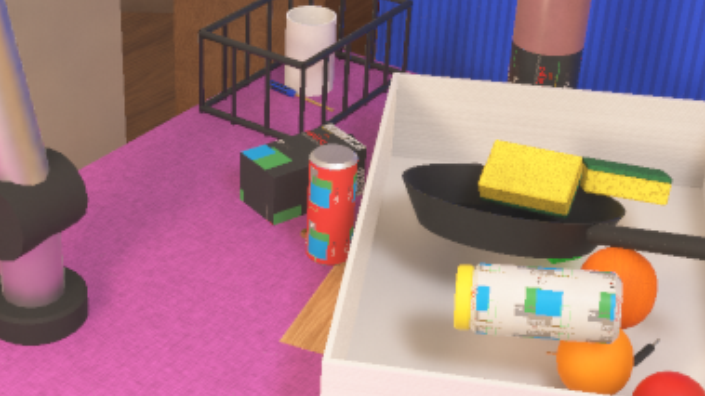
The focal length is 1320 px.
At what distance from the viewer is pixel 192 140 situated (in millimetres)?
1748

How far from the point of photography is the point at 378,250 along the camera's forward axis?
153.7 centimetres

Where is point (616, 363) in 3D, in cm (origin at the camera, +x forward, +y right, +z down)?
(128.4, 25.0, 15.8)

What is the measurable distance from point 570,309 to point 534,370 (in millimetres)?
140

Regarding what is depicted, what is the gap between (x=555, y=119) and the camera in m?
1.68

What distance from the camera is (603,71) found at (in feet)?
6.61

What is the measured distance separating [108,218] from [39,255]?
0.25 meters

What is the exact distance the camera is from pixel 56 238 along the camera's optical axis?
1332mm

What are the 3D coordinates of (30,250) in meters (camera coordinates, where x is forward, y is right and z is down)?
(1.305, -0.324, 0.052)

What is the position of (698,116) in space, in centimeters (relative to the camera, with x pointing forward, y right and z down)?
(164.9, 41.6, -9.9)

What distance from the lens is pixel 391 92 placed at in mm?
1628

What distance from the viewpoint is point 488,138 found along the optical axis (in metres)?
1.70

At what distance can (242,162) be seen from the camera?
5.220ft

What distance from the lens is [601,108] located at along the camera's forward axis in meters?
1.66
